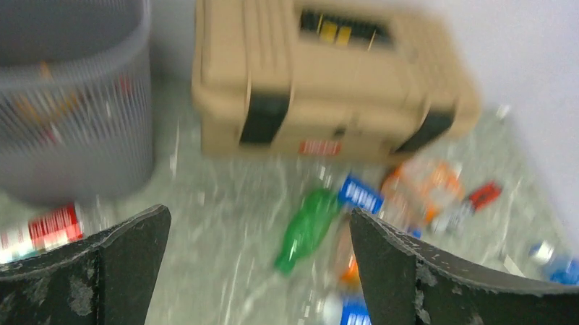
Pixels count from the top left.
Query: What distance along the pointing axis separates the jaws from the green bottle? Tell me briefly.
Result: Roughly 6.9 inches.
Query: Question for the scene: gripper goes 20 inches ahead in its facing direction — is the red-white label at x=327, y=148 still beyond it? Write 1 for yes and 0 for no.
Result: 0
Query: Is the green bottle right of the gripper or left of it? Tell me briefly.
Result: The answer is right.
